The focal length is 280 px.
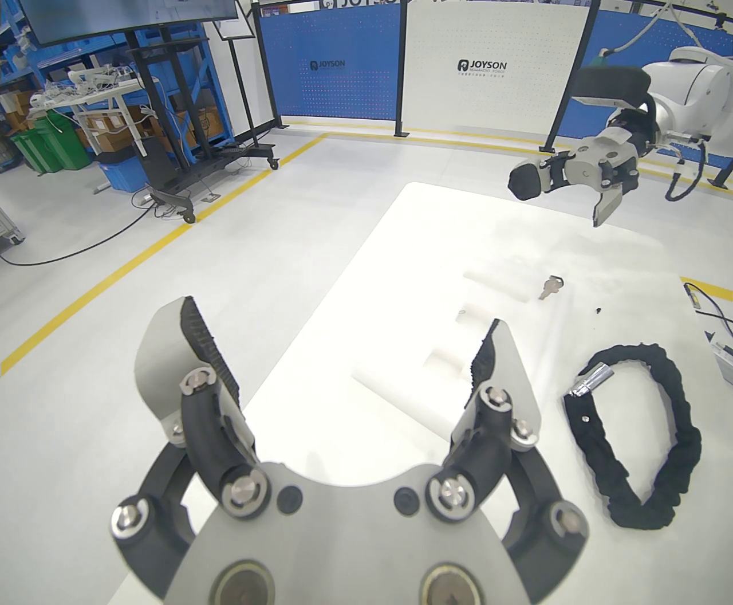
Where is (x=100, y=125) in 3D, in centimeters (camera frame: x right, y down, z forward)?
(-199.8, -146.5, 201.9)

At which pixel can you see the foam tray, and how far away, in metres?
(401, 396), 0.295 metres

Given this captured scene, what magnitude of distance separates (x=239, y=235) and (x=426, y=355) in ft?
5.24

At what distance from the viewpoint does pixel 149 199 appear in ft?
6.71

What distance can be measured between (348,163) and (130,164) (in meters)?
1.77

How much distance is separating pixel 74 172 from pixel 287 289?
10.723 ft

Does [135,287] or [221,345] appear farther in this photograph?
[135,287]

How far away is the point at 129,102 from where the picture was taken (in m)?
1.85

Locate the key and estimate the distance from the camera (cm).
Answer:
(551, 286), 39.6 cm

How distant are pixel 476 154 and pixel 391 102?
1026 mm

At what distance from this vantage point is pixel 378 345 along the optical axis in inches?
13.60

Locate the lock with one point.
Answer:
(688,442)

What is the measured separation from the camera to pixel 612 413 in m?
0.31

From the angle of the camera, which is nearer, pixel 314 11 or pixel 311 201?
pixel 311 201

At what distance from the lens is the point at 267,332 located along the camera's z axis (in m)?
1.13

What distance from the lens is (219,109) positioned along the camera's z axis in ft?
8.01

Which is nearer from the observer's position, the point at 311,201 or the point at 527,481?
the point at 527,481

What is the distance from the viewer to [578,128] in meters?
2.25

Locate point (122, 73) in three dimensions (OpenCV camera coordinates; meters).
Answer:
(-1.554, -1.609, 1.691)

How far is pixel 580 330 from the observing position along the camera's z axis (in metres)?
0.40
